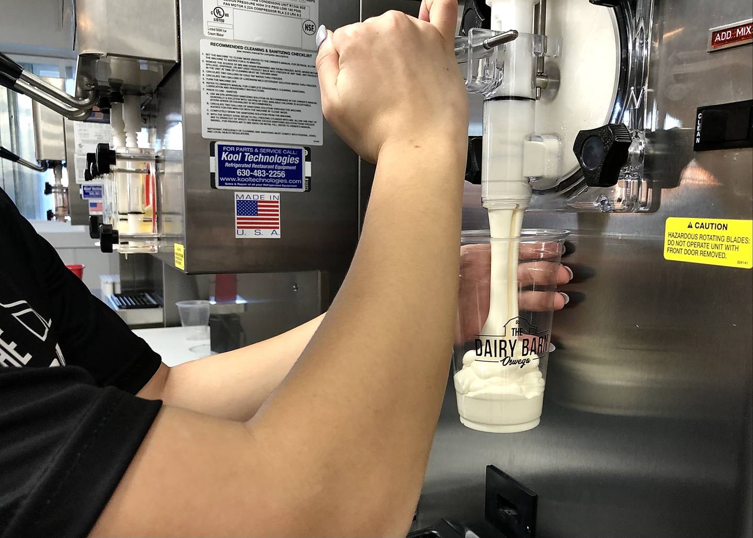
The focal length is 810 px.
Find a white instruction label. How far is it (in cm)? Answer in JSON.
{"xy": [260, 93], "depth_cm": 82.9}
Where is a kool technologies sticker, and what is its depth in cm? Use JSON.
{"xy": [260, 167], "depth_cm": 84.5}
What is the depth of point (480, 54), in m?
0.596
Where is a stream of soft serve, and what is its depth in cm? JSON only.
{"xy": [504, 271], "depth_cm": 60.5}
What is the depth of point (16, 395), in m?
0.472
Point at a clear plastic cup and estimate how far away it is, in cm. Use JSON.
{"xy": [505, 327], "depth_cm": 60.7}
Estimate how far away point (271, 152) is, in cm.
84.7
